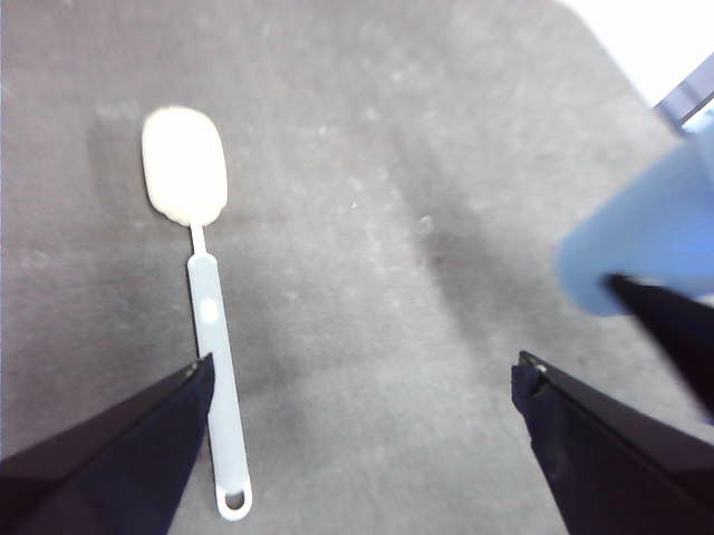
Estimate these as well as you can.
Input: What's the as-the-crow-flies distance from point x=424, y=159 to the blurred cup at x=659, y=229?
Output: 34.5 cm.
Input: What's the as-the-crow-flies distance from the brush at x=212, y=333 to point x=69, y=299?
Output: 8.7 cm.
Input: What's the as-the-crow-flies distance from point x=271, y=458 to point x=260, y=271?
Output: 13.5 cm.
Input: What's the as-the-crow-flies distance from point x=643, y=456 to point x=288, y=387?
Output: 27.8 cm.
